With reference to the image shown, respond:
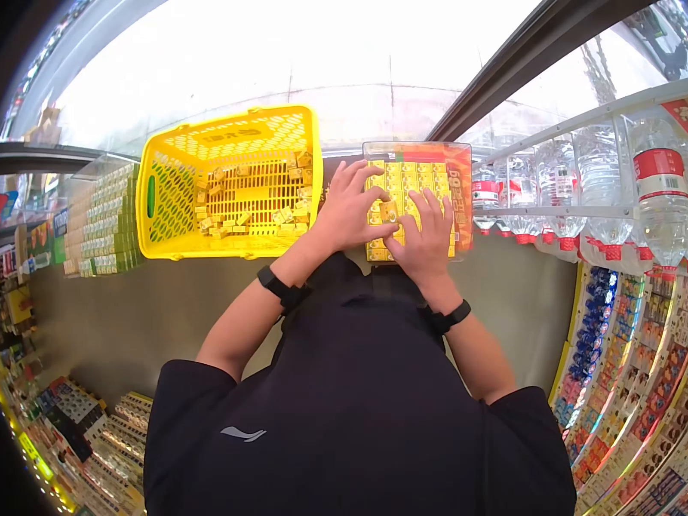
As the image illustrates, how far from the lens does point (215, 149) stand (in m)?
0.64

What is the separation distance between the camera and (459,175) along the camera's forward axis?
0.65 meters

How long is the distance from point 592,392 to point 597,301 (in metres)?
0.60

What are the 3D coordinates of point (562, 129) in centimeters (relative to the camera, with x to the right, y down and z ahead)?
(54.1, -34.3, 44.0)

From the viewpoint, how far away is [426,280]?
40.3cm

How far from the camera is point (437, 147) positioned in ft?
2.13

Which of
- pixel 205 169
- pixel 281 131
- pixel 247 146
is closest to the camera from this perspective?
pixel 281 131

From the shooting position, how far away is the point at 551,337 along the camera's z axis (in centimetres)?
146.4

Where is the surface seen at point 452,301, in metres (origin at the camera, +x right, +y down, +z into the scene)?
(0.175, 0.070, 0.399)

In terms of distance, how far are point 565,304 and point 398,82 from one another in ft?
5.99

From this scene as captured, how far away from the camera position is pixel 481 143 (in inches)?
46.99

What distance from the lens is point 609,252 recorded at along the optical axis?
38.8 cm

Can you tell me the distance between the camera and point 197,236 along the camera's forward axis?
2.303ft

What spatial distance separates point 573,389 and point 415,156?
71.24 inches

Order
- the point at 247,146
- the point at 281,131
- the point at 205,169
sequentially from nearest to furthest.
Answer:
the point at 281,131 < the point at 247,146 < the point at 205,169

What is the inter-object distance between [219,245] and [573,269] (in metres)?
1.92

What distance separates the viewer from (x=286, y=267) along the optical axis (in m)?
0.37

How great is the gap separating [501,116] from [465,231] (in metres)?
0.92

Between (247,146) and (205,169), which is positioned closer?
(247,146)

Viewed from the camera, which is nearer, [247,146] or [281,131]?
[281,131]

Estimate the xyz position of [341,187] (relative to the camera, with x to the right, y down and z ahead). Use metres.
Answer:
(-0.005, -0.110, 0.403)

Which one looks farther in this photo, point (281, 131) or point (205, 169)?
point (205, 169)

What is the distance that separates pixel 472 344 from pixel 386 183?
43.7cm
